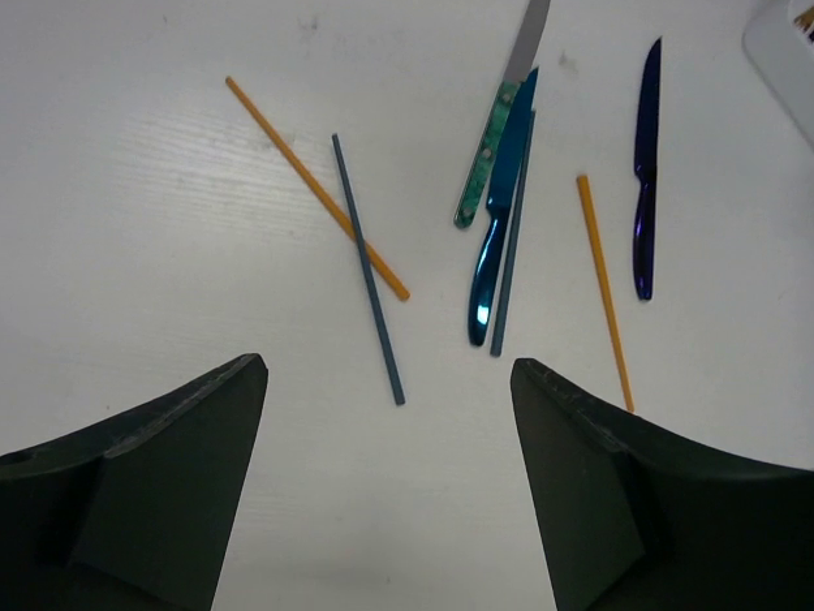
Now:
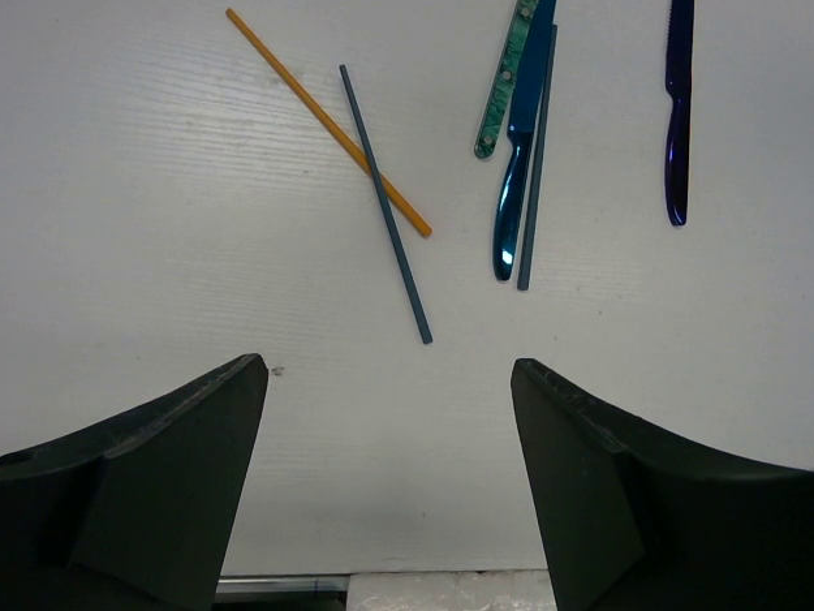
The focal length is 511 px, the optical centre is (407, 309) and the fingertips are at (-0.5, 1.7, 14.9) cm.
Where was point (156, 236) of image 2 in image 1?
[139, 287]
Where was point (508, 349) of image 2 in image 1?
[480, 414]
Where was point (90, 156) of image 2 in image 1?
[79, 206]
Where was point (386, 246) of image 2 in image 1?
[365, 309]
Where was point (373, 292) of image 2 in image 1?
[349, 352]
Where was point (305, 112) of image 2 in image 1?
[294, 176]
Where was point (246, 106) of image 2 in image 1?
[238, 167]
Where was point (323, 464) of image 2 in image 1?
[290, 525]
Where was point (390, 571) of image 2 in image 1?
out of view
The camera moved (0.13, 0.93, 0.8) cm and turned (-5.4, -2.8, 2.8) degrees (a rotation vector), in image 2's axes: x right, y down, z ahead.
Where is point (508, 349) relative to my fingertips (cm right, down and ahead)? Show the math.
Match in image 1: (480, 414)
Lens distortion: small
Corrected for the turn = (480, 414) rotated by (5.4, 2.8, -2.8) degrees = (508, 361)
Shift in y = 361 - 349 = 12 px
Pixels from centre = 361 - 309 = 52 px
Depth = (focal length * move down - pixels from centre * move ahead) / shift = (511 * 0.93 - 52 * 0.8) / 12 = (475.23 - 41.6) / 12 = 433.63 / 12 = 36.1 cm
Right of the camera = (x - centre x) * depth / focal length = (508 - 407) * 36.1 / 511 = 7.1 cm
Down from the camera = (y - centre y) * depth / focal length = (349 - 309) * 36.1 / 511 = 2.8 cm
Offset = (right, down, depth) - fingertips = (7.1, 2.8, 36.1) - (-0.5, 1.7, 14.9) = (7.6, 1.1, 21.2) cm
Between the fingers? no
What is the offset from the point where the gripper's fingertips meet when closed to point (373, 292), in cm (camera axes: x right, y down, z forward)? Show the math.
Match in image 1: (349, 352)
Lens distortion: small
Corrected for the turn = (349, 352) rotated by (5.4, 2.8, -2.8) degrees = (375, 306)
Shift in y = 306 - 292 = 14 px
Pixels from centre = 306 - 309 = -3 px
Depth = (focal length * move down - pixels from centre * move ahead) / shift = (511 * 0.93 - (-3) * 0.8) / 14 = (475.23 - (-2.4)) / 14 = 477.63 / 14 = 34.1 cm
Right of the camera = (x - centre x) * depth / focal length = (373 - 407) * 34.1 / 511 = -2.3 cm
Down from the camera = (y - centre y) * depth / focal length = (292 - 309) * 34.1 / 511 = -1.1 cm
Offset = (right, down, depth) - fingertips = (-2.3, -1.1, 34.1) - (-0.5, 1.7, 14.9) = (-1.8, -2.8, 19.2) cm
Between the fingers? no
